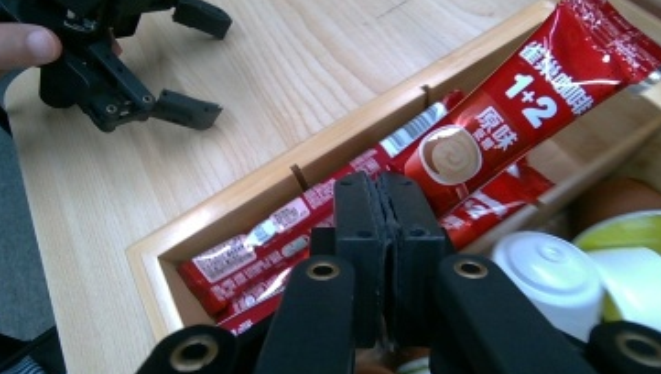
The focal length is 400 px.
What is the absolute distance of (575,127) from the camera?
206mm

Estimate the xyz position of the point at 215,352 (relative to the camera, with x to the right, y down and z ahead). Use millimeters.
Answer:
(-16, 23, 57)

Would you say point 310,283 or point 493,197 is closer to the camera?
point 310,283

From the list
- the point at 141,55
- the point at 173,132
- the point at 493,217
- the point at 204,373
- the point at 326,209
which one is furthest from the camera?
the point at 141,55

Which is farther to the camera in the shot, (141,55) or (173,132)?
(141,55)

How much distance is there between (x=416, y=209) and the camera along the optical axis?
0.089m

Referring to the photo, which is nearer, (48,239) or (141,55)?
(48,239)

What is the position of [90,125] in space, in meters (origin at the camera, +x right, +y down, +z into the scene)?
(-0.184, -0.047, 0.307)

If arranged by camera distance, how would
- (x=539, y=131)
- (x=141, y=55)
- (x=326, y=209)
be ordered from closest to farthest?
(x=539, y=131) → (x=326, y=209) → (x=141, y=55)

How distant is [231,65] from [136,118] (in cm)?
9.0

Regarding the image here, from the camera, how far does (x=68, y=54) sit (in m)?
0.237

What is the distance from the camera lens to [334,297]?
0.064 metres

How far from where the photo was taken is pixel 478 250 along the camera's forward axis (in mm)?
149

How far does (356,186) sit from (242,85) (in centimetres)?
21.6

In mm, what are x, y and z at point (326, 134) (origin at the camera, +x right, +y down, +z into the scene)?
(-2, -23, 176)

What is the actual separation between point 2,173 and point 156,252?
1301 mm

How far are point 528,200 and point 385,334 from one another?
3.84 inches

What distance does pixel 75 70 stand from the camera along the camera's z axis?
0.768ft

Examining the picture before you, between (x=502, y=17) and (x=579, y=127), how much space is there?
12.2cm

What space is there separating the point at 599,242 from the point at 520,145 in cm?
6.8

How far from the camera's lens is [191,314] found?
16.5 cm

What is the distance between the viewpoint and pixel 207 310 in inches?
7.09

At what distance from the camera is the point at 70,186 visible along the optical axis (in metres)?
0.285
